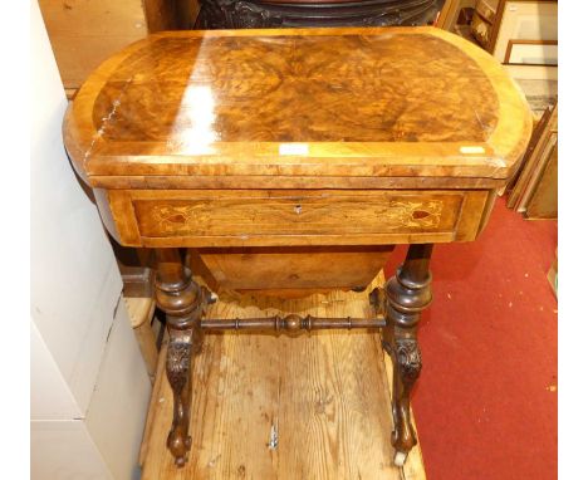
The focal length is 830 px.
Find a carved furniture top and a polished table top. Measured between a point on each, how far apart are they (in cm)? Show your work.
Carved furniture top: at (298, 106), depth ≈ 120.3 cm
Polished table top: at (298, 171), depth ≈ 109.7 cm
Difference across the image ≈ 10.3 cm
Depth difference = 120.3 - 109.7 = 10.6 cm
Total distance = √(difference across the image² + depth difference²) = √(10.3² + 10.6²) = 14.8 cm
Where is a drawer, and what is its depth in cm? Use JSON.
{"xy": [293, 216], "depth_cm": 117.2}
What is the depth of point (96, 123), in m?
1.165
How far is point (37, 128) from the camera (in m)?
1.196
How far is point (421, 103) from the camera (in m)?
1.202
